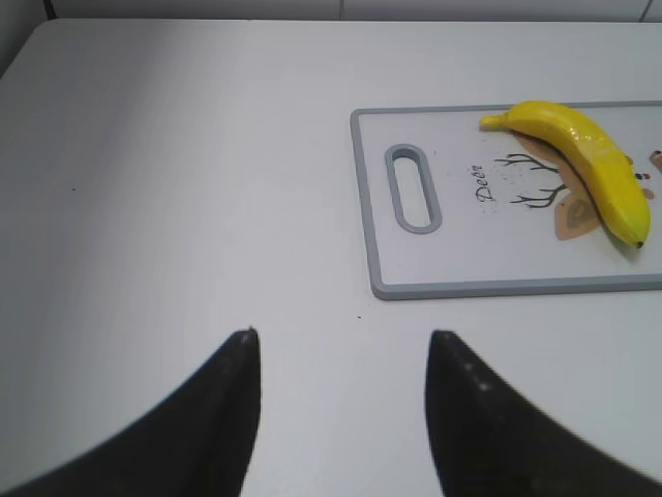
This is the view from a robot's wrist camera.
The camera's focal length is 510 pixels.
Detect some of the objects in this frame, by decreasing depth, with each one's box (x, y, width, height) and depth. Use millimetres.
1. white cutting board: [352, 103, 310, 196], 436 mm
2. yellow banana: [480, 100, 171, 147], 432 mm

